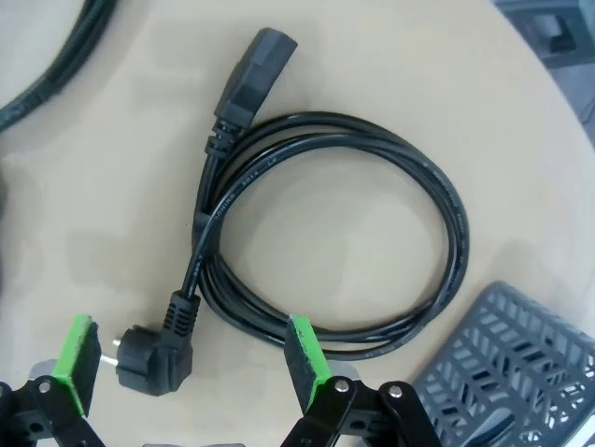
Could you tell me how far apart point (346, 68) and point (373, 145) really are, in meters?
0.042
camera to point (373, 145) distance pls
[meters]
0.165
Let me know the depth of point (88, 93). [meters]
0.140
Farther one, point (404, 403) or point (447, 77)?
point (447, 77)
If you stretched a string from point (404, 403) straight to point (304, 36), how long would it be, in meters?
0.162
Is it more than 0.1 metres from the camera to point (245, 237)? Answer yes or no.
yes
